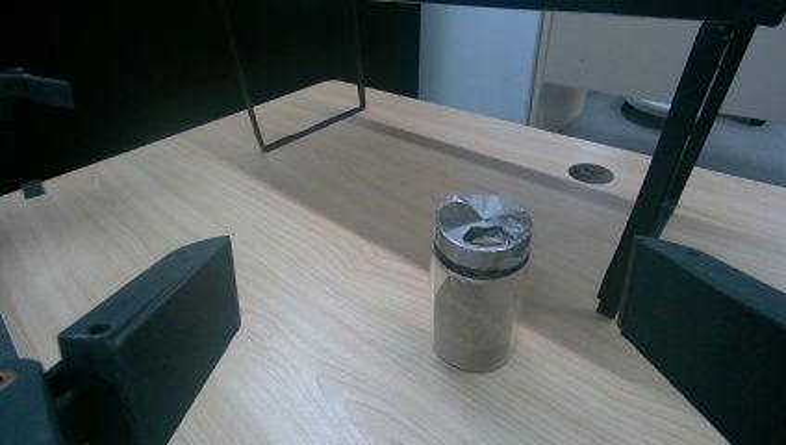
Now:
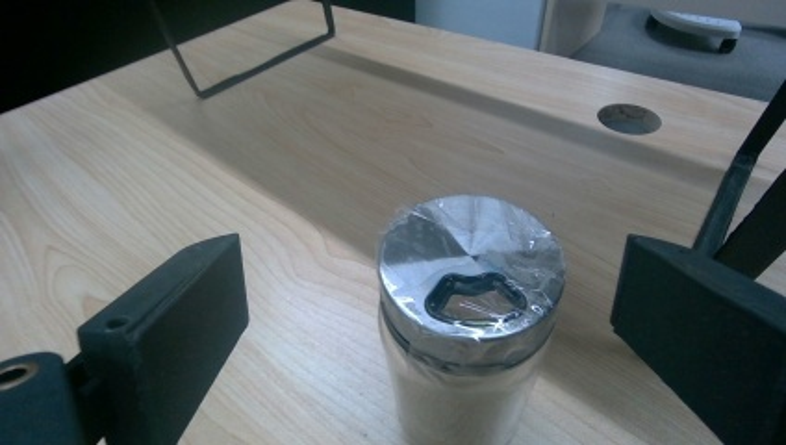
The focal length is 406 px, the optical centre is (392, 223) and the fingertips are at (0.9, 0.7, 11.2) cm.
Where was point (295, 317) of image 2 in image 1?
[356, 294]
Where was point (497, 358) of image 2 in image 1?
[499, 265]
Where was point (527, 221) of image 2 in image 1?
[513, 206]
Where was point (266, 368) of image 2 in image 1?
[339, 323]
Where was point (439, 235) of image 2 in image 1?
[467, 211]
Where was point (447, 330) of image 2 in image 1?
[475, 248]
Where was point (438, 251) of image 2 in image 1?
[467, 218]
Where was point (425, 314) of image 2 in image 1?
[463, 242]
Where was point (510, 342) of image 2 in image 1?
[506, 254]
